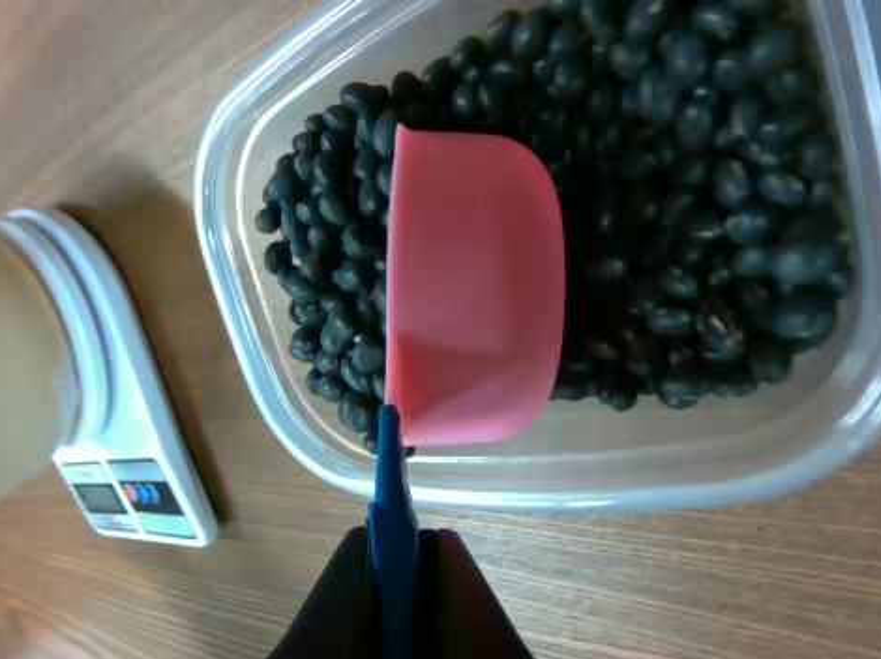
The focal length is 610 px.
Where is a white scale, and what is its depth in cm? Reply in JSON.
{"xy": [122, 459], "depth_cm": 36.6}
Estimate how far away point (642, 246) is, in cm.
13.8
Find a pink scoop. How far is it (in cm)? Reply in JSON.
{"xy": [477, 274], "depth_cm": 12.4}
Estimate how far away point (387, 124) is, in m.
0.145
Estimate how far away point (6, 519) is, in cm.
62.3
